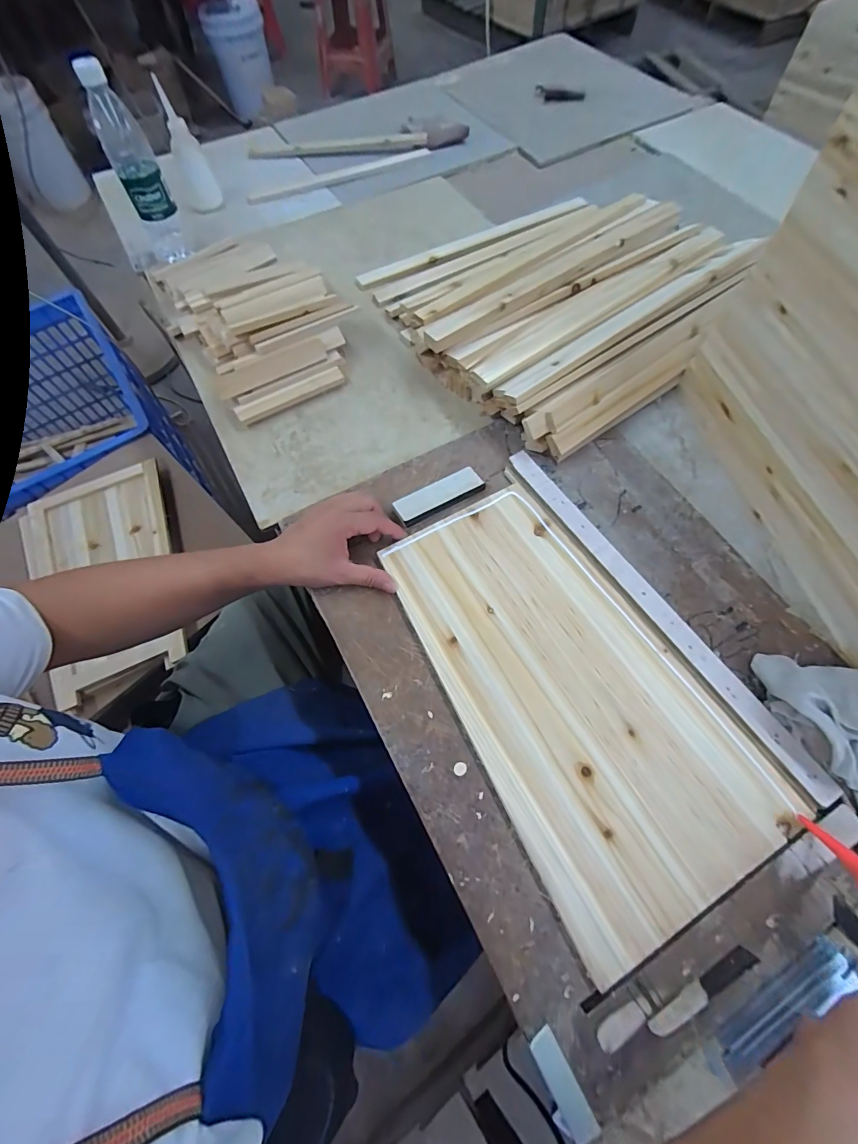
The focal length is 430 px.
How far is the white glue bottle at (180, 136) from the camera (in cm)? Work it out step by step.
Edges: (153, 71), (202, 213)
Physical size ~ 27.2 cm
Size in the image = sqrt((202 - 153)**2 + (213 - 71)**2) = 150 px
Distance from the camera = focal length * physical size / size in the image = 430 * 27.2 / 150 = 78.0 cm
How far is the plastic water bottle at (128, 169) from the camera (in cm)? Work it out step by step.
Edges: (81, 55), (180, 260)
Physical size ~ 35.5 cm
Size in the image = sqrt((180 - 81)**2 + (260 - 55)**2) = 228 px
Distance from the camera = focal length * physical size / size in the image = 430 * 35.5 / 228 = 67.0 cm
